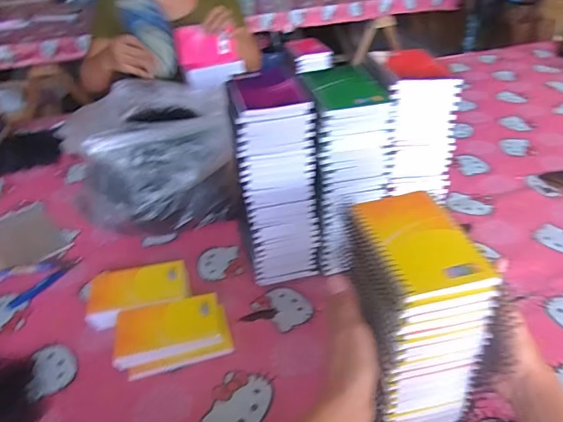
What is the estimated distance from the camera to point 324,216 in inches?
24.54

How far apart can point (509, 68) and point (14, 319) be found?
146.3 cm

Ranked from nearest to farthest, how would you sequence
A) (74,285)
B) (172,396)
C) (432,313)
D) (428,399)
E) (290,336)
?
(432,313) < (428,399) < (172,396) < (290,336) < (74,285)

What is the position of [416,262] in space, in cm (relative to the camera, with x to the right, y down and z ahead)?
(11.4, 4.3, 37.3)

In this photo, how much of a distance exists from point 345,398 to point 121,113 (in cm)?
65.8

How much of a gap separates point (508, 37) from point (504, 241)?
1.91 metres

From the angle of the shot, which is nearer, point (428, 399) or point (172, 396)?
point (428, 399)

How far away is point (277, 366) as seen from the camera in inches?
22.22

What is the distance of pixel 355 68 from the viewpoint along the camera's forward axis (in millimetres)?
608

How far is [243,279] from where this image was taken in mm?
699

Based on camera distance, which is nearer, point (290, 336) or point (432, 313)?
point (432, 313)

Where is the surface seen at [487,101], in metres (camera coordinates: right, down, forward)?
(0.559, -0.297, 1.203)

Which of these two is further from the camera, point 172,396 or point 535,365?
point 172,396

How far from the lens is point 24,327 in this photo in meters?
0.64

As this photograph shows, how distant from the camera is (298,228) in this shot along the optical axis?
632 mm

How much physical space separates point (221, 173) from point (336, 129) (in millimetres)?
308

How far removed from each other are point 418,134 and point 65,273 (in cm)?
57.9

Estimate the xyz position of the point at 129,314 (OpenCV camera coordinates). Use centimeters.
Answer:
(-20.3, 13.8, 59.8)

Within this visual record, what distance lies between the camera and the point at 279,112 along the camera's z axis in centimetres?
51.8

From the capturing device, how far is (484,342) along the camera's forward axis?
0.40 metres

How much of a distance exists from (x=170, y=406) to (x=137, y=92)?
59.0 centimetres

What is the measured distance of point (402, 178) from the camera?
620 millimetres

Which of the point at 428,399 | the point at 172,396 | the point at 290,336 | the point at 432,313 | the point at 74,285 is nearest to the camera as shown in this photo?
the point at 432,313
